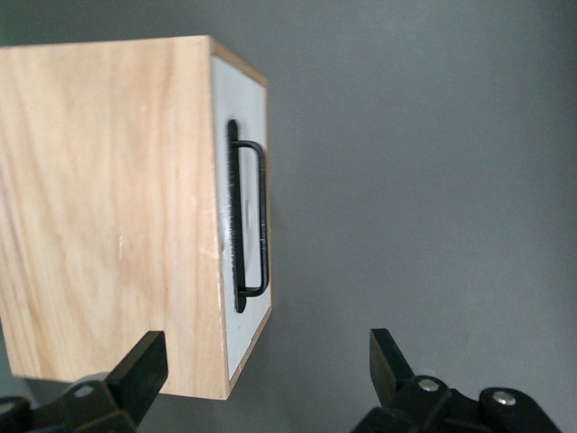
1. So how far away from us is the handle at (263, 221) in this picture?
Somewhere near 368 millimeters.
2. Tell me whether the handle at (263, 221) is left or right of the end effector.
Left for the handle at (263, 221).
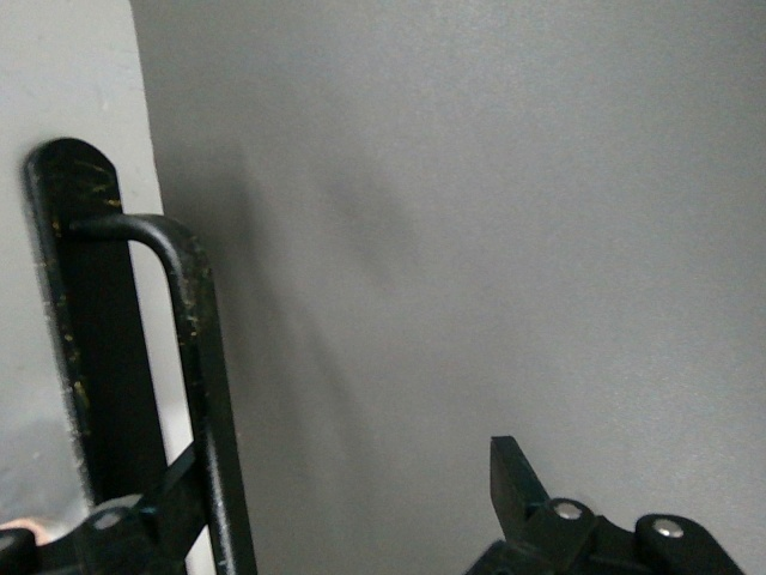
3. So how far away from us is the black bar handle at (204, 359) in this picture?
Somewhere near 124 millimeters.
4. Tell me whether the black bar handle at (204, 359) is left or right of the end effector.
Left for the black bar handle at (204, 359).
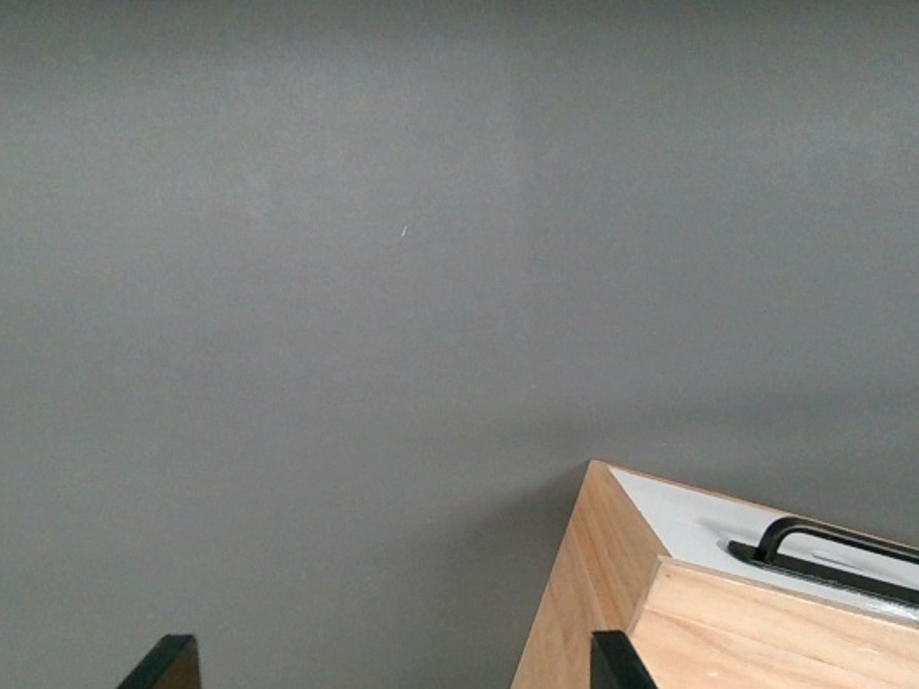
5. So how far away from us is the box at (745, 658) in this picture?
Somewhere near 408 millimeters.
6. Tell me whether the box at (745, 658) is left or right of the end effector.
Right for the box at (745, 658).
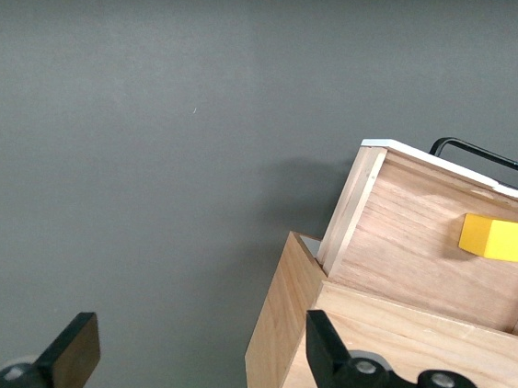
7. So how far away from us is the block in this picture?
Somewhere near 443 millimeters.
8. Tell me whether the box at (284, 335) is left or right of the end effector.
Right for the box.
